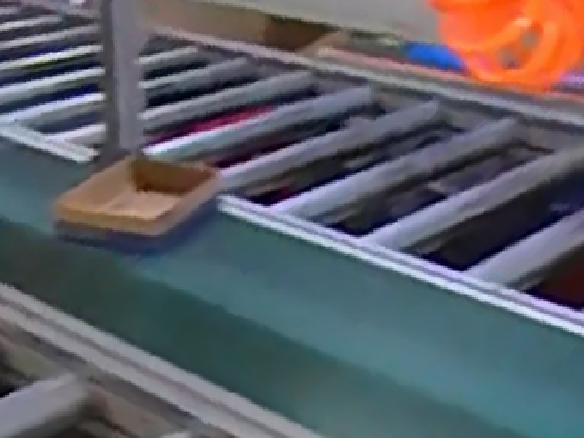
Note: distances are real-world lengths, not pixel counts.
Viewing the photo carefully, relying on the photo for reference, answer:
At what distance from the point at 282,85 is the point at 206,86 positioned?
13.6 cm

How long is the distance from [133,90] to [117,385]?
90.8cm

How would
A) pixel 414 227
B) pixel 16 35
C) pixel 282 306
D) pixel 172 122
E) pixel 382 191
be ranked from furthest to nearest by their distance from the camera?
pixel 16 35 → pixel 172 122 → pixel 382 191 → pixel 414 227 → pixel 282 306

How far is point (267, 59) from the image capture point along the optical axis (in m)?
2.310

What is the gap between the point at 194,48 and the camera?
2294 millimetres

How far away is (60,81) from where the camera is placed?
2170 mm

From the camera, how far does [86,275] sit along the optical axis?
1.388 metres

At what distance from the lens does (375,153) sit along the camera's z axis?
1.766 metres

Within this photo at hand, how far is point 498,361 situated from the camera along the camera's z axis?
119.7cm

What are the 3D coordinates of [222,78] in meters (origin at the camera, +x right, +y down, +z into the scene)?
(-0.129, -0.261, 2.199)

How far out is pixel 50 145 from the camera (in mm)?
1788

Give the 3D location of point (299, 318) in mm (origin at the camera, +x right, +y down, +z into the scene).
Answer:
(8, 102, 1236)

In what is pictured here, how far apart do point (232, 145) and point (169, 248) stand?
434mm

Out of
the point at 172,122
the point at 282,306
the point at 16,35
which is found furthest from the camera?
the point at 16,35

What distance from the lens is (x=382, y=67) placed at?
206.7cm

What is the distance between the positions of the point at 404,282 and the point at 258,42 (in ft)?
4.177

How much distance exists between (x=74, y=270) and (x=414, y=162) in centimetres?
58.5

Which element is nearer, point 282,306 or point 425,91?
point 282,306

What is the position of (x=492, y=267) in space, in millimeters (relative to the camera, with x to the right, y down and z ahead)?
(232, 56, 1380)

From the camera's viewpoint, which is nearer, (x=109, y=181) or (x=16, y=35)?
(x=109, y=181)

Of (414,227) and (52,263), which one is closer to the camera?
(52,263)

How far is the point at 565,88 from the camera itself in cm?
187.1

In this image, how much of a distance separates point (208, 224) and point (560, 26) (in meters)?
0.826
